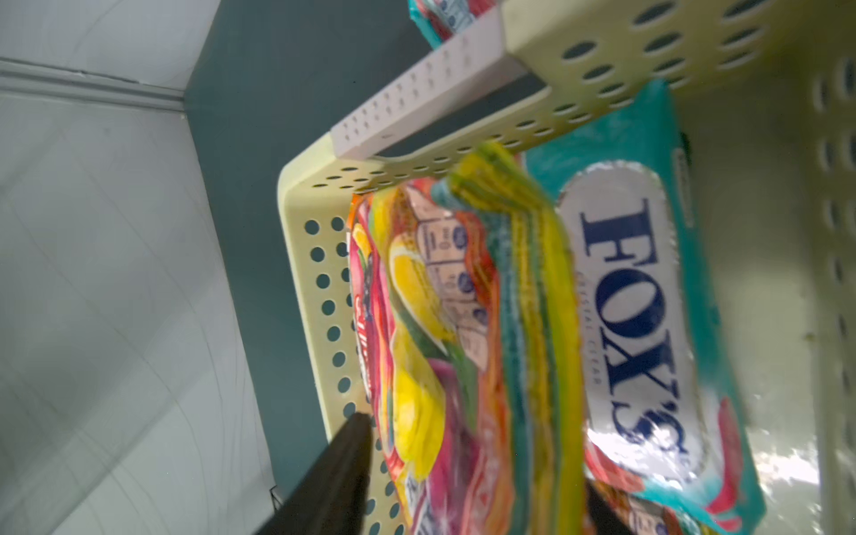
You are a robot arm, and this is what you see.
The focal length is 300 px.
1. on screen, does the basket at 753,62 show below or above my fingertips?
above
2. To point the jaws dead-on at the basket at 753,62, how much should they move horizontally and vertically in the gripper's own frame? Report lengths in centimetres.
right: 9.6 centimetres, up: 9.8 centimetres
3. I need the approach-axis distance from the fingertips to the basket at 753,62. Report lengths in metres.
roughly 0.045 metres
